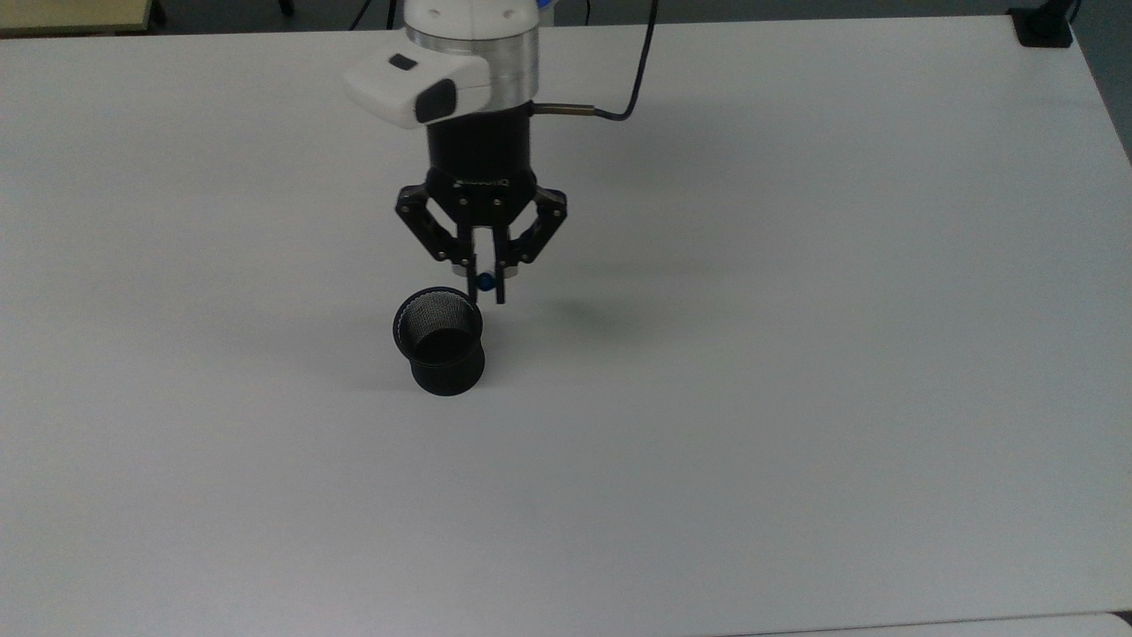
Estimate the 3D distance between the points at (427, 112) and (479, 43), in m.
0.053
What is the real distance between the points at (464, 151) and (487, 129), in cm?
2.3
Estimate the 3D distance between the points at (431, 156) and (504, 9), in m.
0.122
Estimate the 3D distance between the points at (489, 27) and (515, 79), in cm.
3.9
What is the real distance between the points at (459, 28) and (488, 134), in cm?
7.4
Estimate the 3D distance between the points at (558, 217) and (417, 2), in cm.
18.4
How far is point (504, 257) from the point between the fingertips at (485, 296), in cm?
5.3
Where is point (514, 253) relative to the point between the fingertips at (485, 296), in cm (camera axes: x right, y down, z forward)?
2.6, -3.3, -3.5
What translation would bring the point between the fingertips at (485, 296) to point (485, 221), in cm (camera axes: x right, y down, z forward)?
0.6, -5.6, -5.8
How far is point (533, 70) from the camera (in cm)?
52.3
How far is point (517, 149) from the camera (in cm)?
55.3
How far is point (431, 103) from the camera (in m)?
0.486
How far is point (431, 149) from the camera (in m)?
0.557
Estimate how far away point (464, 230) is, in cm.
60.1
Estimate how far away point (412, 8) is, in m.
0.493
